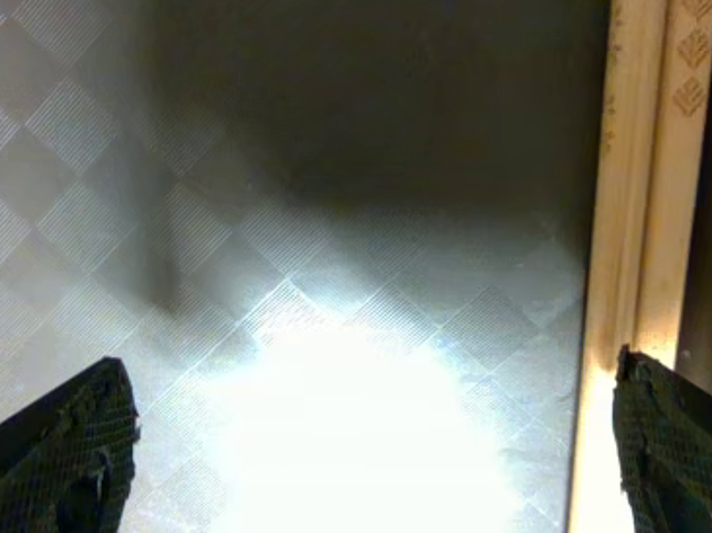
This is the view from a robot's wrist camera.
remaining end effector advance to the wooden chopsticks @ (660, 106), in inches?
0.9 in
In order to align with the wooden chopsticks @ (660, 106), should the arm translate left or right?
right
